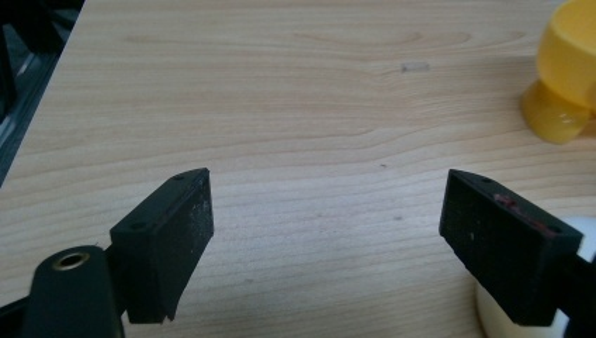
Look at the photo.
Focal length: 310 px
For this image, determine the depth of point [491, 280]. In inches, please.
About 2.9 in

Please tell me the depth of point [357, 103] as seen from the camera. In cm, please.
About 19.0 cm

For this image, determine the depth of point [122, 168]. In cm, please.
About 15.1 cm

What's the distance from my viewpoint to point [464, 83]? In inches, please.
About 8.2 in

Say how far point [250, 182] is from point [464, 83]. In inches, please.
About 6.4 in

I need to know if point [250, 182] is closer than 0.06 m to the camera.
No

